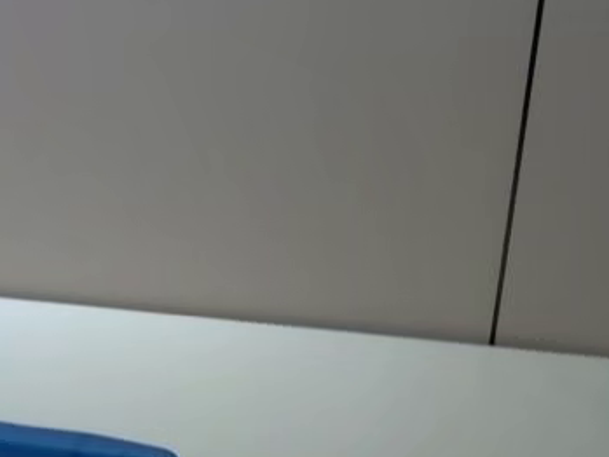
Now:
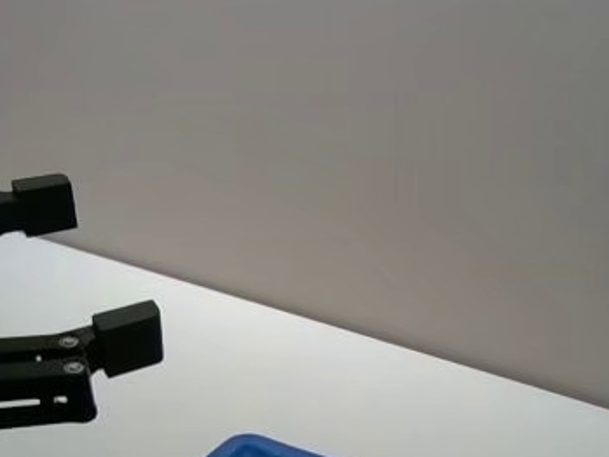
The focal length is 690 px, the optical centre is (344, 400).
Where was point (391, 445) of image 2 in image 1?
[76, 401]
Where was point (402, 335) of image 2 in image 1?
[95, 296]
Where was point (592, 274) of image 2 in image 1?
[247, 199]
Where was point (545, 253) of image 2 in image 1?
[199, 186]
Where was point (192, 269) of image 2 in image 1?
out of view
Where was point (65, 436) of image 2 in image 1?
out of view
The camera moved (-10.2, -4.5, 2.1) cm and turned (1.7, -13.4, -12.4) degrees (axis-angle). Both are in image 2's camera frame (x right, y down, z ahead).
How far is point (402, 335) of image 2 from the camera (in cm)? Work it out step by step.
Match in image 1: (95, 296)
Lens distortion: small
Corrected for the turn = (95, 296) rotated by (-1.7, 13.4, 12.4) degrees = (290, 290)
Shift in x = 290 - 402 = -112 px
Pixels from centre = 290 - 344 = -54 px
Depth = (focal length * move right - pixels from centre * move ahead) / shift = (690 * (-10.2) - (-54) * 2.1) / (-112) = (-7038 - (-113.4)) / (-112) = -6924.6 / (-112) = 61.8 cm
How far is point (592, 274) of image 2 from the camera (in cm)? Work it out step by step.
Match in image 1: (247, 199)
Lens distortion: small
Corrected for the turn = (247, 199) rotated by (-1.7, 13.4, 12.4) degrees = (451, 222)
Shift in x = 451 - 592 = -141 px
Pixels from centre = 451 - 344 = 107 px
Depth = (focal length * move right - pixels from centre * move ahead) / shift = (690 * (-10.2) - 107 * 2.1) / (-141) = (-7038 - 224.7) / (-141) = -7262.7 / (-141) = 51.5 cm
